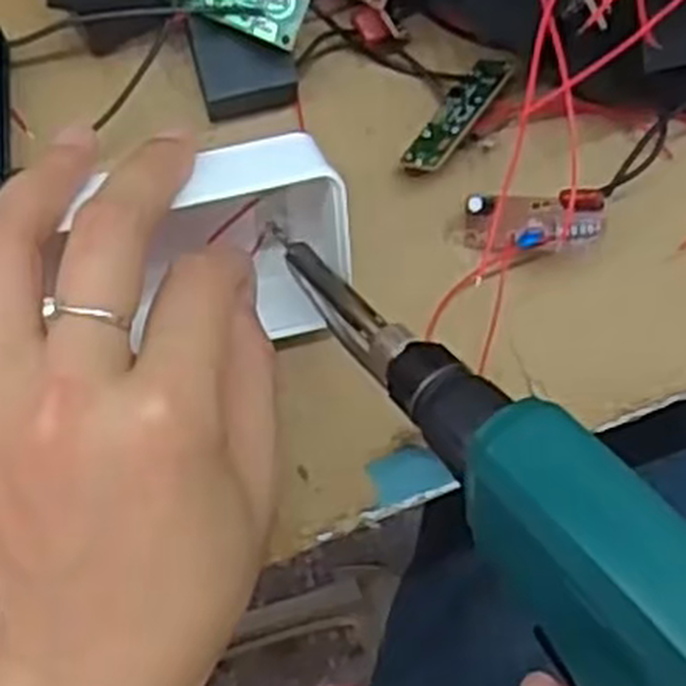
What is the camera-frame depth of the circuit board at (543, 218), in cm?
31.5
